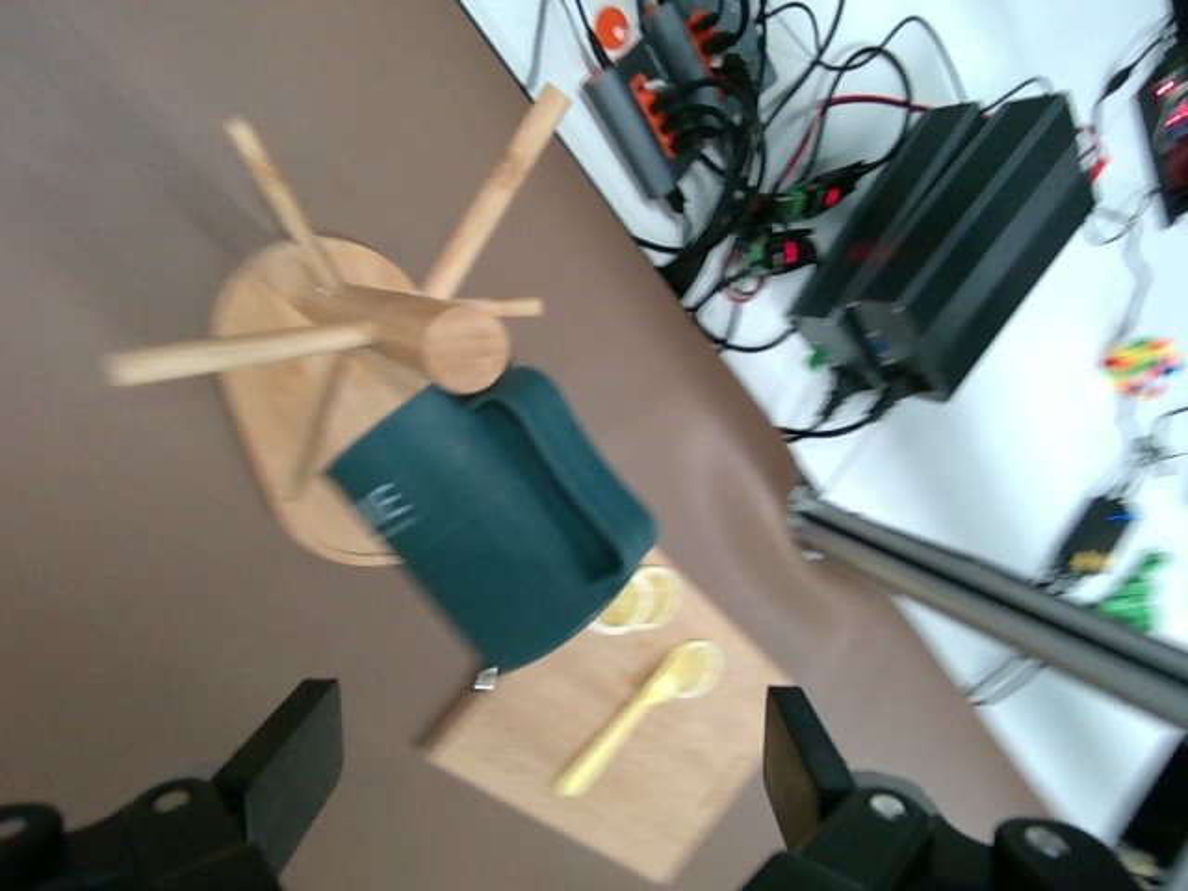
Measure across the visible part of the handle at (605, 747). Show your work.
Physical size ~ 11.2 cm
Edges: (560, 796), (650, 700)
Size in pixels = sqrt((650 - 560)**2 + (796 - 700)**2) = 132 px
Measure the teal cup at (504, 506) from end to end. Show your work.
Physical size ~ 8.4 cm
Edges: (414, 398), (595, 615)
Size in pixels = sqrt((595 - 414)**2 + (615 - 398)**2) = 283 px
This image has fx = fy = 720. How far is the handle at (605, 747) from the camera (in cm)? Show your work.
Depth = focal length * physical size / size in pixels = 720 * 11.2 / 132 = 61.1 cm
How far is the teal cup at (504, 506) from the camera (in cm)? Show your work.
Depth = focal length * physical size / size in pixels = 720 * 8.4 / 283 = 21.4 cm
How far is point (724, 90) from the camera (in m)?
0.508
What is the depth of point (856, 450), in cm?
74.4
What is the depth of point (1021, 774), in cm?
108.4
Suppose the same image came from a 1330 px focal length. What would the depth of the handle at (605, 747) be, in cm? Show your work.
Depth = focal length * physical size / size in pixels = 1330 * 11.2 / 132 = 112.8 cm
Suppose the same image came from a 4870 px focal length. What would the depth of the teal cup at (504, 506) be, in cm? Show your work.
Depth = focal length * physical size / size in pixels = 4870 * 8.4 / 283 = 144.6 cm
